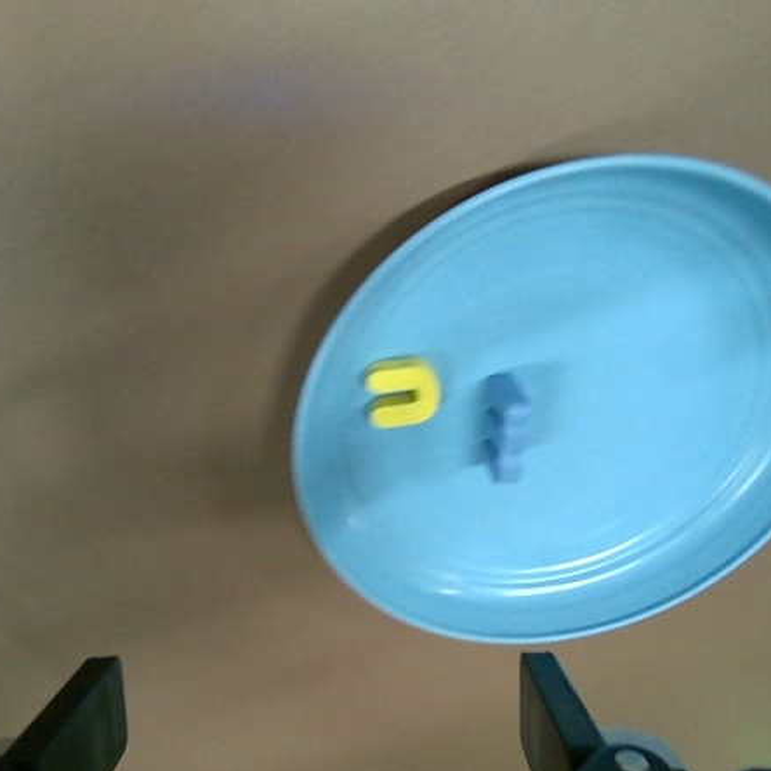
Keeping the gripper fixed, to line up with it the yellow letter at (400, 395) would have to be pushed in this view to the left.
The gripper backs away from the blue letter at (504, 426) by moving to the left.
